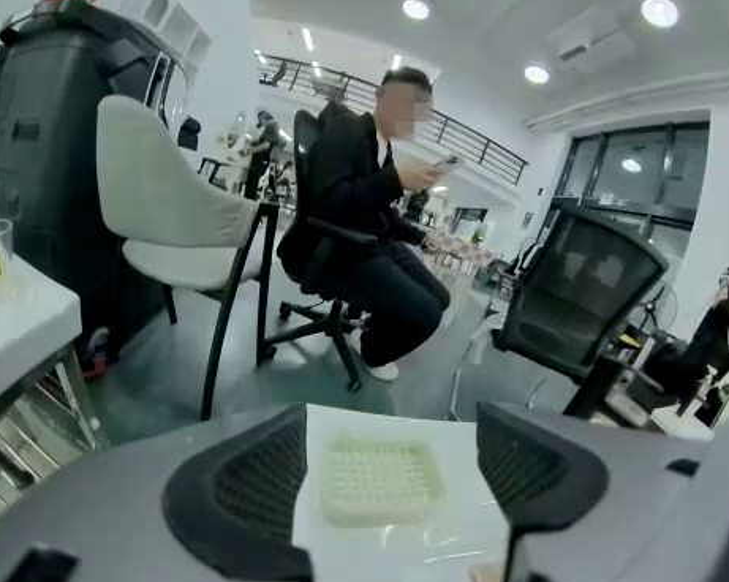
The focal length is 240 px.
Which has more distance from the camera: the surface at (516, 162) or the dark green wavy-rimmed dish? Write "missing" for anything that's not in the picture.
missing

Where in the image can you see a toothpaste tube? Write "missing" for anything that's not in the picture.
missing

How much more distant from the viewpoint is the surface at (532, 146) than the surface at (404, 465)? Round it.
16 ft

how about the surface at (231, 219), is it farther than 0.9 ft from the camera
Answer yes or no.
yes

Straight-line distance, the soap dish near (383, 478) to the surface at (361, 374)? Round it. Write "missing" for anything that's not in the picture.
3 ft

